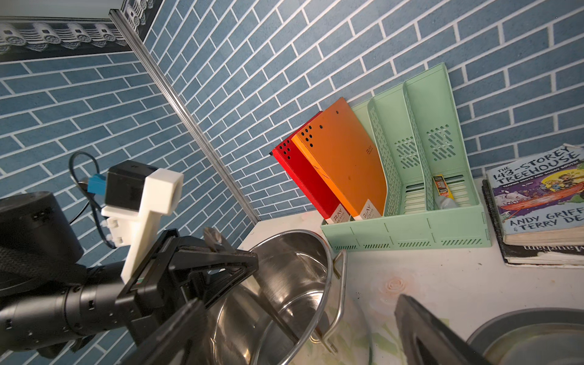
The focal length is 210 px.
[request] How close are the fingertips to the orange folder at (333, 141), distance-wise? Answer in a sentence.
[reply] The orange folder at (333, 141) sits 16.3 in from the gripper's fingertips.
